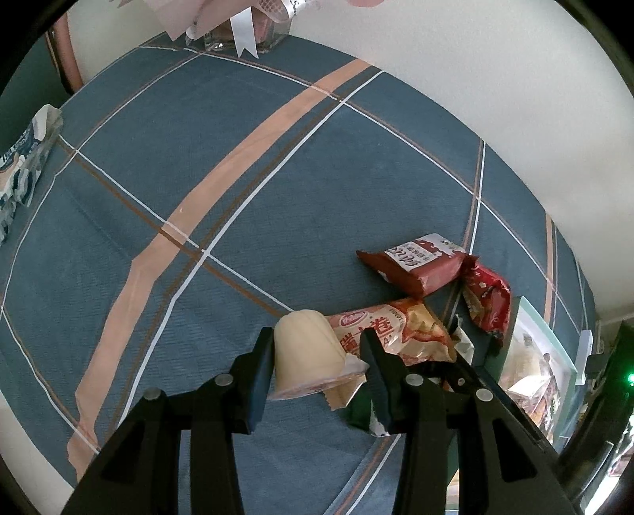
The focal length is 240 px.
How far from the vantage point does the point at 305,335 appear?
0.11 m

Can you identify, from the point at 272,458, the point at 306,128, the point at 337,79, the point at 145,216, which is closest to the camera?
the point at 272,458

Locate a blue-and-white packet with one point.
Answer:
[23, 159]

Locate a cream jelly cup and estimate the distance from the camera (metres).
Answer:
(305, 354), 0.100 metres

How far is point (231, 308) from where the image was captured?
15.5 cm

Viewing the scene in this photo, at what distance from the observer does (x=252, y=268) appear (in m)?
0.17

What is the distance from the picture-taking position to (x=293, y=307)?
16.4 cm

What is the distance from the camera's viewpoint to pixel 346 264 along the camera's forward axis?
18.0 centimetres

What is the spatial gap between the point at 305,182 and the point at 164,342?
163 millimetres

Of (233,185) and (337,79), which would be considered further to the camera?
(337,79)

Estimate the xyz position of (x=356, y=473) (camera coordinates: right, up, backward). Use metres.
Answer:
(0.033, -0.160, -0.141)

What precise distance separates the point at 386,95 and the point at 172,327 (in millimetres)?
353

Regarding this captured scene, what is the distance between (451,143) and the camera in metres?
0.26

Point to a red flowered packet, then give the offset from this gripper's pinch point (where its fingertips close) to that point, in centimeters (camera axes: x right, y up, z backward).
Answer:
[487, 296], offset (14.2, 1.5, -3.2)

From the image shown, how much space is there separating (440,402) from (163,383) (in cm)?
16.5

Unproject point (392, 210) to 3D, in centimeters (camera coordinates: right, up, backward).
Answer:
(6.8, 5.5, -20.2)

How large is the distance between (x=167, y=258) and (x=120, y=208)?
0.07 metres

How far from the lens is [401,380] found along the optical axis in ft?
0.25

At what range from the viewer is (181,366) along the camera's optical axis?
13.8 cm

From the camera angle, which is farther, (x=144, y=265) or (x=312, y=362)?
(x=144, y=265)

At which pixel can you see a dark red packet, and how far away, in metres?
[416, 262], 0.158 metres

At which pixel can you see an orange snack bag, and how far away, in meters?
(401, 328), 0.136 meters
